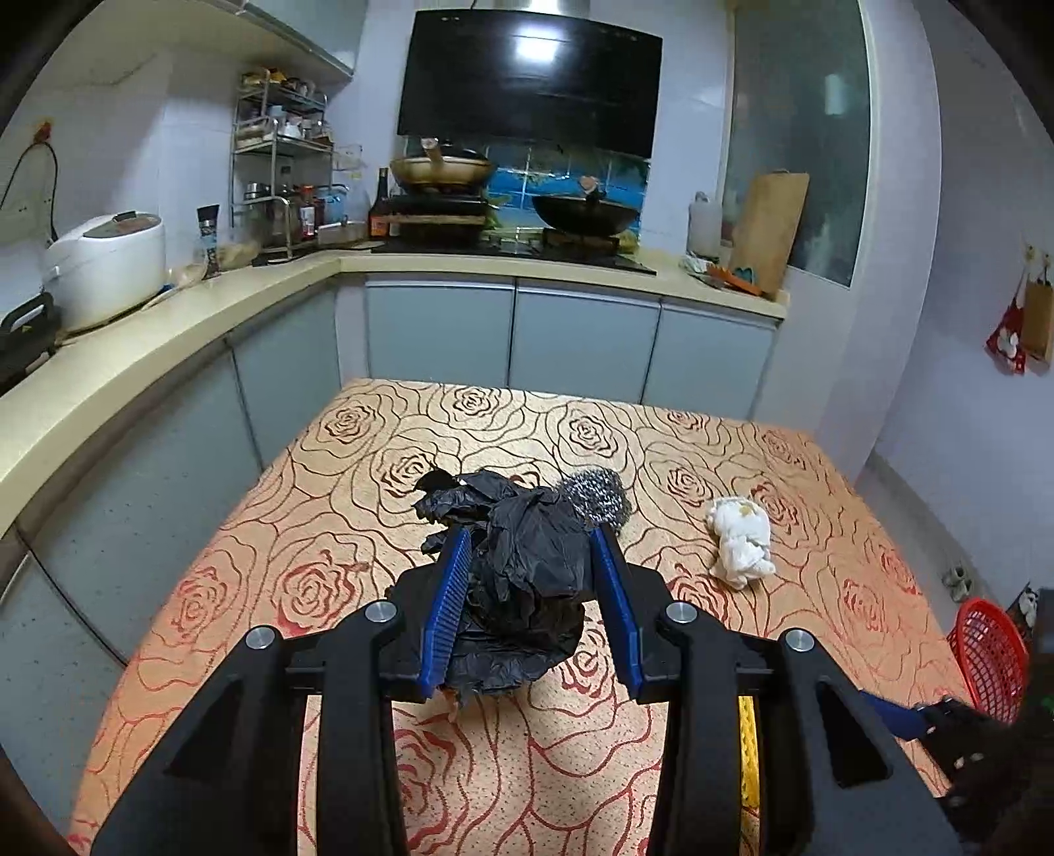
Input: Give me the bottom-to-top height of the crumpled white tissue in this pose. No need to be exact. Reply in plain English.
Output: It stands 42 millimeters high.
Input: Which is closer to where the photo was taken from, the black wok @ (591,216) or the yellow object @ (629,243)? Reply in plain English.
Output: Closer: the black wok
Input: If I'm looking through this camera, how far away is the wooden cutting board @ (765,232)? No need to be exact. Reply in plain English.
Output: The wooden cutting board @ (765,232) sits about 933 millimeters away.
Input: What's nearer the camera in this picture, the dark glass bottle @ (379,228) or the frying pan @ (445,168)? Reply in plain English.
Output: The frying pan is closer to the camera.
